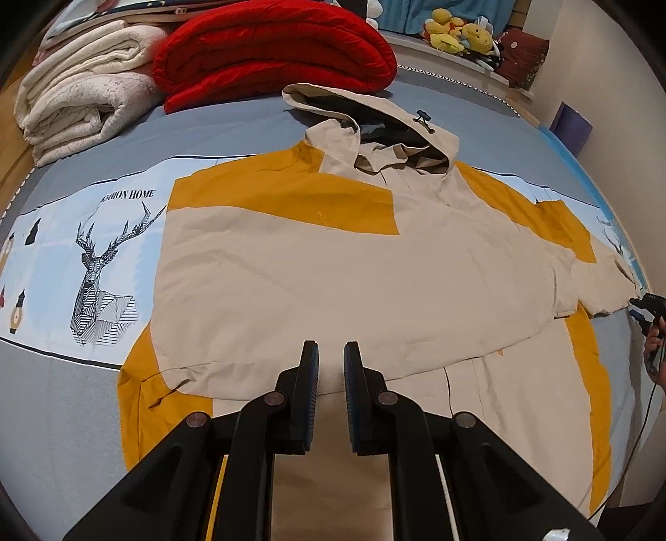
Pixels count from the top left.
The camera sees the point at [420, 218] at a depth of 0.286 metres.
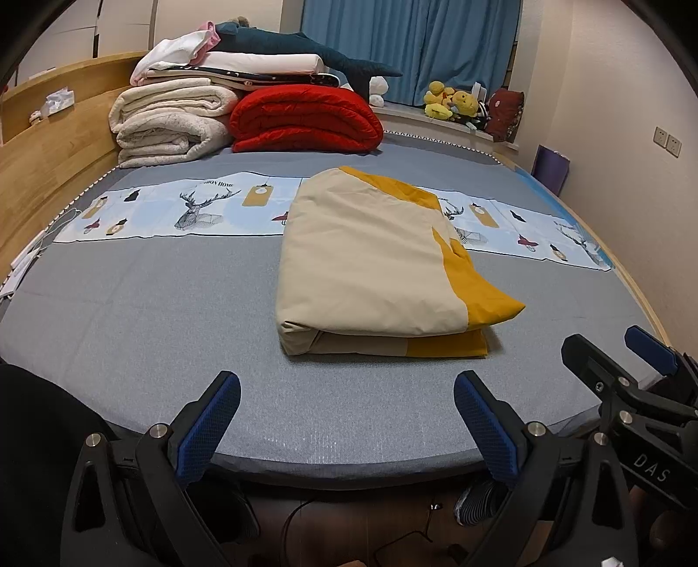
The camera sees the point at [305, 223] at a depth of 0.397 metres.
